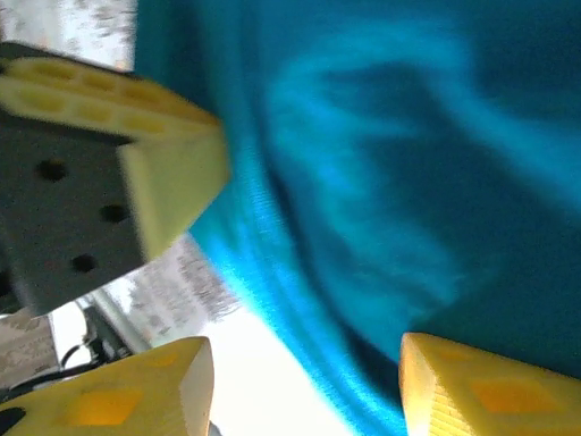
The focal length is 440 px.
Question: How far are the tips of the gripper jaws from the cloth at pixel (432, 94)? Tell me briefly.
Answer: Looks like 6.0 centimetres.

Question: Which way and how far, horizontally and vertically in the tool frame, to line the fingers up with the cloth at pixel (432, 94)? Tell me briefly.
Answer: Move 2.5 centimetres right and 5.1 centimetres up.

